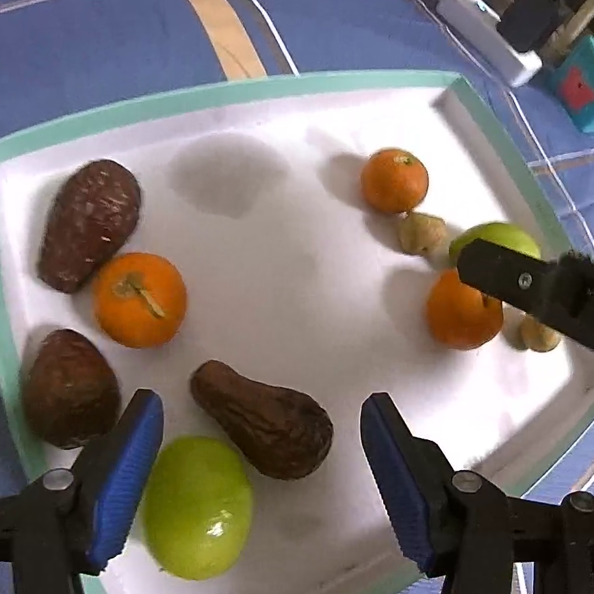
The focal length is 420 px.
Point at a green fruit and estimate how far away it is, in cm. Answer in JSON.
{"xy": [199, 501], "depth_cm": 11.8}
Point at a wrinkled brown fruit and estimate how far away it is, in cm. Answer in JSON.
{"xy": [282, 431], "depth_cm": 13.8}
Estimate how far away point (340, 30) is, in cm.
27.0
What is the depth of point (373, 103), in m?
0.240
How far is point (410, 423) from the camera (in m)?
0.177
